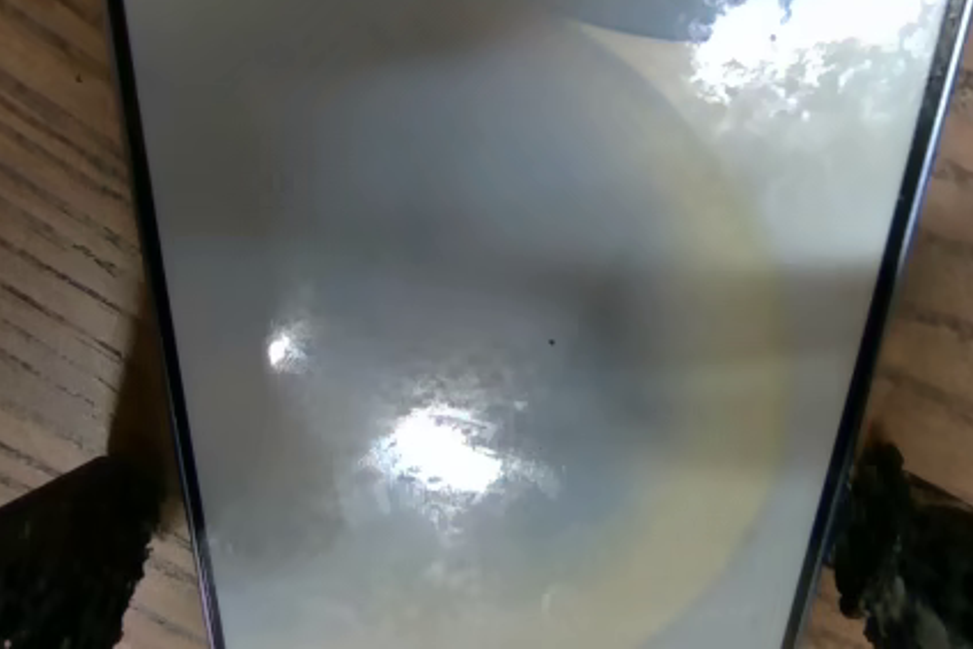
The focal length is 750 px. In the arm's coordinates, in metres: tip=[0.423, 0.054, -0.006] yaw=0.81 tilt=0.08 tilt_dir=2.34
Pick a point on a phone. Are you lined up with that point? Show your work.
Phone: at (533, 60)
Going straight down, the gripper lands at: (499, 501)
Gap right in the image ~ 0.003 m
Gap up in the image ~ 0.056 m
Image right, in the arm's axes = (cos(yaw), sin(yaw)) = (cos(0.81), sin(0.81)) = (0.689, 0.724)
Image up, in the arm's axes = (-sin(yaw), cos(yaw)) = (-0.724, 0.689)
Move = gap right * image right + gap up * image up = 0.003 * (0.689, 0.724) + 0.056 * (-0.724, 0.689) = (-0.038, 0.041) m
New position = tip + move = (0.423, 0.054) + (-0.038, 0.041) = (0.385, 0.095) m
Length of the move = sqrt((-0.038)**2 + 0.041**2) = 0.056 m
Lined up (within 0.02 m)? 0.056 >= 0.02, so no
